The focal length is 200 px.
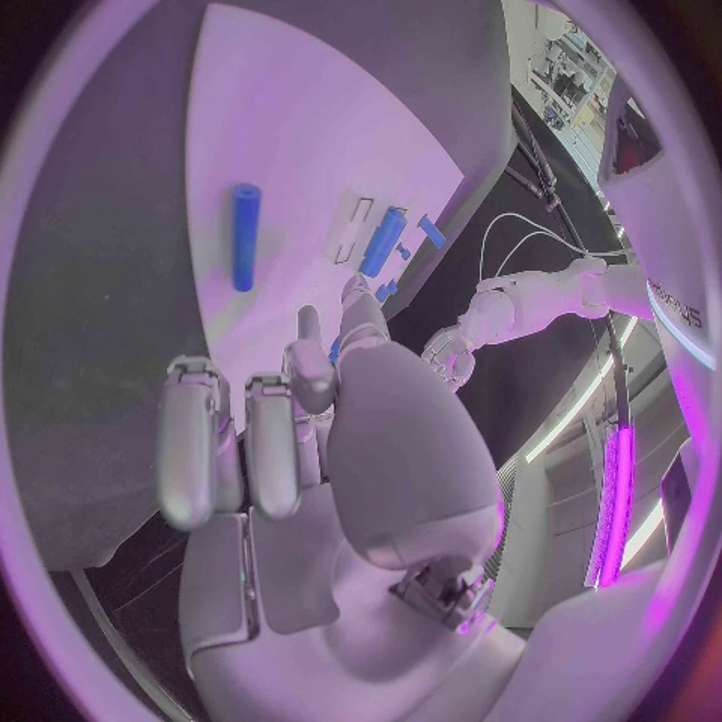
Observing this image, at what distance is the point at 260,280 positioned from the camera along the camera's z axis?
0.437 ft

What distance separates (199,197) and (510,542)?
220.3 cm

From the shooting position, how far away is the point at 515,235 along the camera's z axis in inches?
20.54

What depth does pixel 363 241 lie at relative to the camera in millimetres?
186

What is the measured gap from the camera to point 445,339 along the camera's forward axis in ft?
1.262

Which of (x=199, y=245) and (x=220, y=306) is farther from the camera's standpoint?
(x=220, y=306)

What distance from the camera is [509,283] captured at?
33.3 cm

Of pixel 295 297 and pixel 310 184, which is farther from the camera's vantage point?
pixel 295 297

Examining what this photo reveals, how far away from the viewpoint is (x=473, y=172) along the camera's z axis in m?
0.281

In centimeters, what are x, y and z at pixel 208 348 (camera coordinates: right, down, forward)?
(-11.2, -0.7, 13.2)

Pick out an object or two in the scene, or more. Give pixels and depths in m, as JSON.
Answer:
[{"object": "cylinder", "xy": [244, 233], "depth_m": 0.083}]

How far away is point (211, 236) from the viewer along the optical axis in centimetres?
8.2

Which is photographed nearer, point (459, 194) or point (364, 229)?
point (364, 229)

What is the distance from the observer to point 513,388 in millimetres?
875

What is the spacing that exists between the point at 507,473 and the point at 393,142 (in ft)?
7.076

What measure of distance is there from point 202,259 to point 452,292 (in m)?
0.818

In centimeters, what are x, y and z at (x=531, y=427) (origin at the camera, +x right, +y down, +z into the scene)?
(102.8, 31.5, 87.8)

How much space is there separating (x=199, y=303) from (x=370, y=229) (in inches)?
6.15
